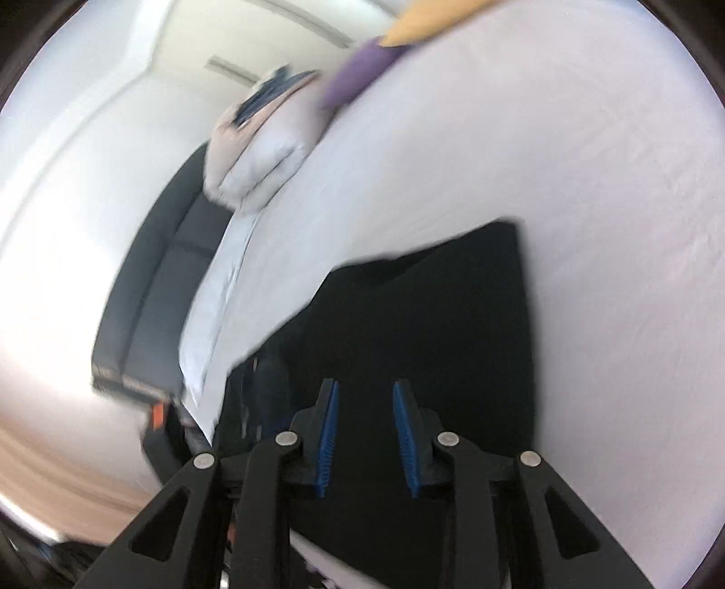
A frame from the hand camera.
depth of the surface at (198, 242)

About 159.2 cm

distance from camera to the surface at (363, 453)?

About 19.6 cm

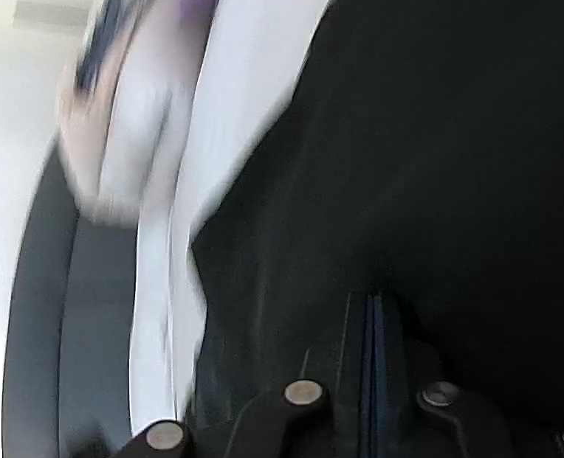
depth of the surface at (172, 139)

About 111.0 cm

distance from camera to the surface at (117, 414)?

About 155.7 cm

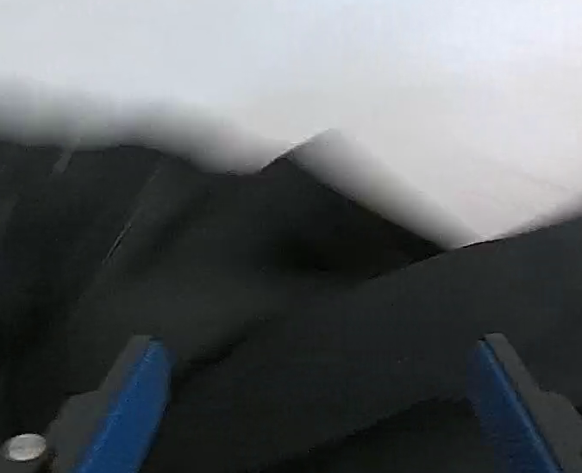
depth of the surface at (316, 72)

About 45.3 cm

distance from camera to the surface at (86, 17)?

About 64.5 cm

